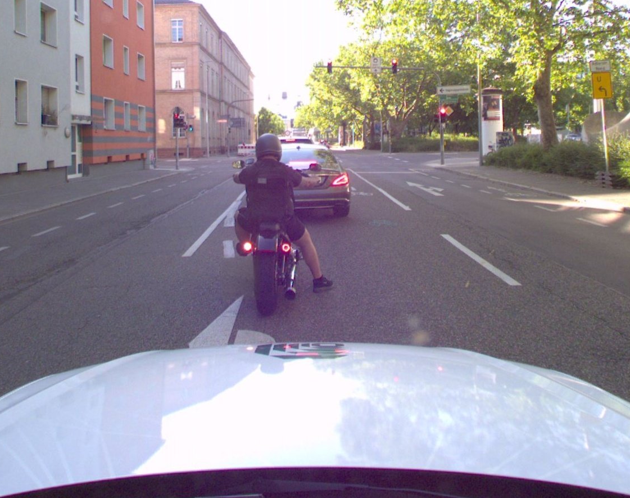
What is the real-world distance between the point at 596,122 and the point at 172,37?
125 ft

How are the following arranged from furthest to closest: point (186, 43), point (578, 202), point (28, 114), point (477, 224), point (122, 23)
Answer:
point (186, 43), point (122, 23), point (28, 114), point (578, 202), point (477, 224)

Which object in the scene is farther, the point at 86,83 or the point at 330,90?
the point at 330,90

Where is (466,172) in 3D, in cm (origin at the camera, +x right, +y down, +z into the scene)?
(626, -320, 2277)

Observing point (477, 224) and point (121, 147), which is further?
point (121, 147)

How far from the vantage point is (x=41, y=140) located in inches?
679

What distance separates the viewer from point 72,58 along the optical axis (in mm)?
19295

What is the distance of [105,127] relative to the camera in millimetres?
23405

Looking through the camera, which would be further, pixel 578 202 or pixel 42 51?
pixel 42 51

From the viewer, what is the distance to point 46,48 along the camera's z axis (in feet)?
55.9

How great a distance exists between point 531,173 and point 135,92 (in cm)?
1913

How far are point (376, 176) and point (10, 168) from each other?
13.1 meters

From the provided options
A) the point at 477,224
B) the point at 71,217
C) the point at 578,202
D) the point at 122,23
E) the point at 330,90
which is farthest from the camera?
the point at 330,90

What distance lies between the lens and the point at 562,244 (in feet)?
26.4

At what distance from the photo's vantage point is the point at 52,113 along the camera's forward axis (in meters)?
18.1

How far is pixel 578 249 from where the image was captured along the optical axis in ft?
25.4

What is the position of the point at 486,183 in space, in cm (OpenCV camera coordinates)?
(575, -226, 1863)

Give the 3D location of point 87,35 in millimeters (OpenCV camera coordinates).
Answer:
(-9258, -8458, 20475)

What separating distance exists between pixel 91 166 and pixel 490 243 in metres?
18.5

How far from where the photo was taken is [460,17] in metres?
25.4

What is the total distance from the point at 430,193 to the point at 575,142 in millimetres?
6522

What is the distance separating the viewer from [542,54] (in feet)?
59.7

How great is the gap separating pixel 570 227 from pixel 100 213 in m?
9.44
